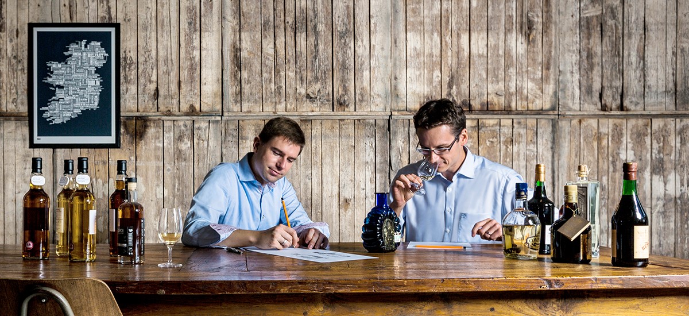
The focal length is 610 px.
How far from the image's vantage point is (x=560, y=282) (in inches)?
63.5

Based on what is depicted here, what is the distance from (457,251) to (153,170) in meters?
2.21

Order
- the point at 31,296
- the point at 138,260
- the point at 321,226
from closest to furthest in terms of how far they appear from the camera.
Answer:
the point at 31,296 → the point at 138,260 → the point at 321,226

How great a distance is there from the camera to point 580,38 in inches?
149

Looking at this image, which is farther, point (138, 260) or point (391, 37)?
point (391, 37)

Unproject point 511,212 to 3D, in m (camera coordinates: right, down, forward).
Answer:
(0.55, 0.18, 2.00)

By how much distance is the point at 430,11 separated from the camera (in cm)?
377

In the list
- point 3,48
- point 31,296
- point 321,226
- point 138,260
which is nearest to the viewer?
point 31,296

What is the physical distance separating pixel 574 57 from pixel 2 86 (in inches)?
138

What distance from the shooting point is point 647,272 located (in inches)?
67.3

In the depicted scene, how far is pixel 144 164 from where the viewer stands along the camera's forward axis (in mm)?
3705

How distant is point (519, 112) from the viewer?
3.78 meters

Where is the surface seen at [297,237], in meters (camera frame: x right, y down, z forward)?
(-0.17, 0.30, 2.26)

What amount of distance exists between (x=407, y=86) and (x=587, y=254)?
205 cm

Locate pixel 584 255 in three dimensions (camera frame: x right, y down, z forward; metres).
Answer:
(0.75, 0.31, 1.89)

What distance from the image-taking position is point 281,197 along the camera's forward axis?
300 centimetres

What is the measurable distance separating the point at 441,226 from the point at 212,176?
44.0 inches

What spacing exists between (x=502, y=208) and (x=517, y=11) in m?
1.46

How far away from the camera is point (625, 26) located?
12.4 feet

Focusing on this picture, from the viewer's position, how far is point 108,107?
370 cm

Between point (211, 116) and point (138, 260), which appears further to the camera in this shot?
point (211, 116)

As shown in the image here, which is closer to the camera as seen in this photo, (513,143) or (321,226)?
(321,226)

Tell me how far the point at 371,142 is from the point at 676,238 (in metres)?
2.01
